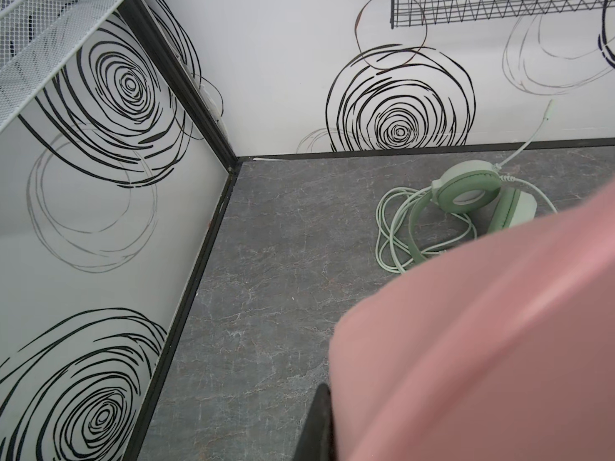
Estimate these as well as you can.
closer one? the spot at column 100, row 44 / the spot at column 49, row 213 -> spot at column 49, row 213
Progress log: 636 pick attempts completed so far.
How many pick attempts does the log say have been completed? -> 636 pick attempts
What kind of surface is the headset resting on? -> It is resting on a dark grey, stone-look surface.
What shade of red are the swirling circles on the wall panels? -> They're not red; they're black and grey
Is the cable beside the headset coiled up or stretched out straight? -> Coiled up in loops
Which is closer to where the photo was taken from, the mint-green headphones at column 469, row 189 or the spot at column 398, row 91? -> mint-green headphones at column 469, row 189
